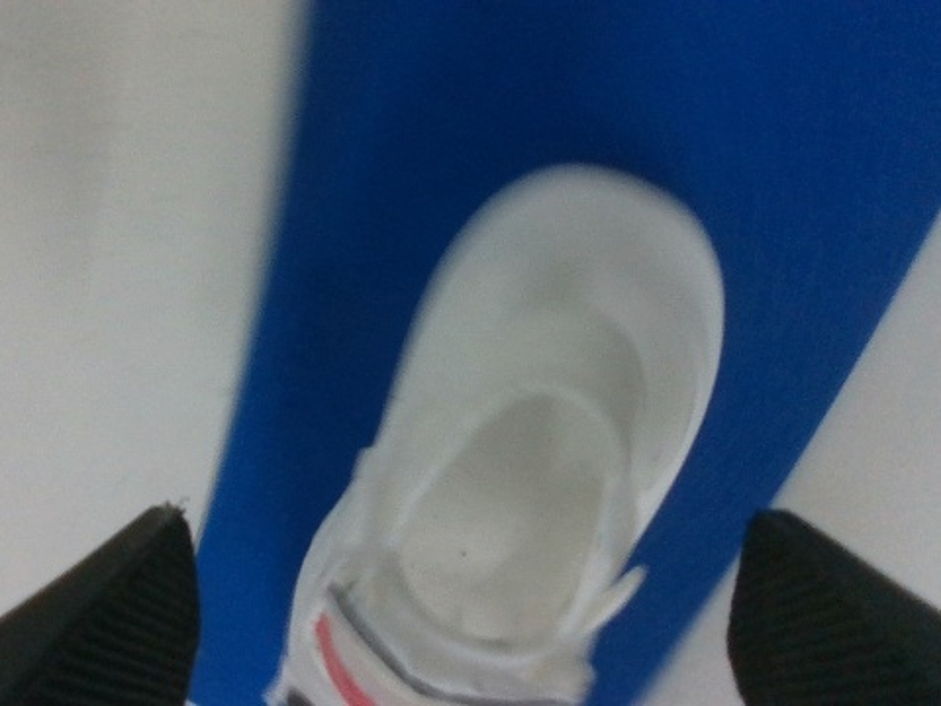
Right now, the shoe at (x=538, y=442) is 0.051 meters from the gripper tips.
